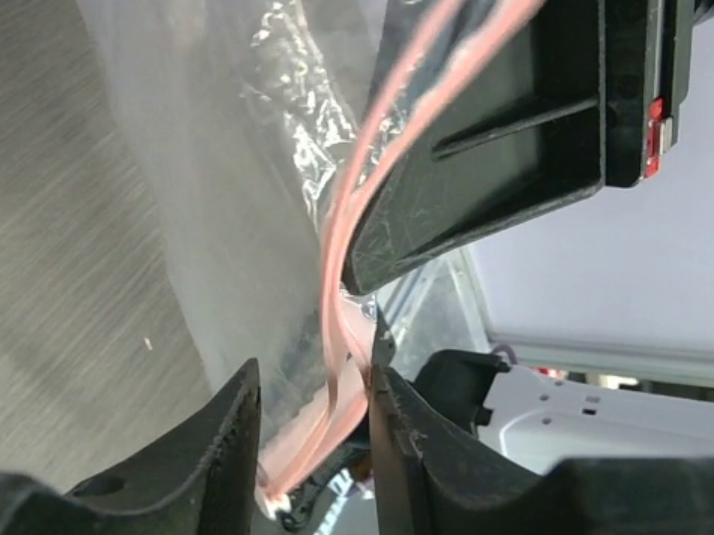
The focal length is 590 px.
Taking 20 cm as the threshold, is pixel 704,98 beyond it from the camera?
yes

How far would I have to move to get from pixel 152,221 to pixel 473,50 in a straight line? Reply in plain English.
The distance is about 26.0 cm.

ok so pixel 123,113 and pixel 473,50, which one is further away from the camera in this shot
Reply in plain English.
Pixel 123,113 sits farther back.

